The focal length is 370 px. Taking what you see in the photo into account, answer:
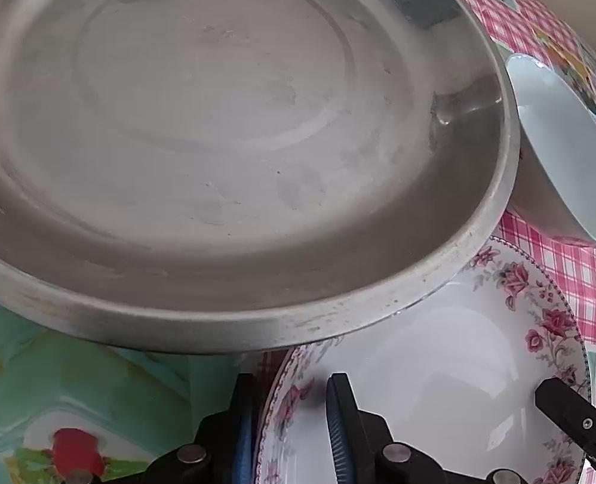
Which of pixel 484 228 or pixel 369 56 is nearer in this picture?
pixel 484 228

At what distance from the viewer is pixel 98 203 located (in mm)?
100

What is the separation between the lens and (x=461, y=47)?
0.476 feet

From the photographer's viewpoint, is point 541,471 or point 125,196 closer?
point 125,196

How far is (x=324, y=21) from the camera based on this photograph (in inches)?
6.41

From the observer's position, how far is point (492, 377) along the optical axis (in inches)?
6.01

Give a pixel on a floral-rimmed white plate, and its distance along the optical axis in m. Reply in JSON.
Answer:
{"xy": [439, 393], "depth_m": 0.142}

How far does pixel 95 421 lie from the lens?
0.100 m

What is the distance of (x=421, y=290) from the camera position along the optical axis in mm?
84

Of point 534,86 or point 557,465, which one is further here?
point 534,86

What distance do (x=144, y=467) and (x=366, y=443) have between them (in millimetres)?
78

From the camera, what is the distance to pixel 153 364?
0.113m

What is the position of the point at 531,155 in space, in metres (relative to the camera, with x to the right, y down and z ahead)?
(0.102, -0.042, 0.136)

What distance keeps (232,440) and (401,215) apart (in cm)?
8.7

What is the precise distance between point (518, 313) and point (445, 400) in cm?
6.0

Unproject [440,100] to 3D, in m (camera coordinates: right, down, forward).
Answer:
(0.064, -0.066, 0.151)

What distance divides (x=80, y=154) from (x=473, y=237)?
0.124 meters

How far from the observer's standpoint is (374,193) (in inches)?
5.18

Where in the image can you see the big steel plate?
[194,107]
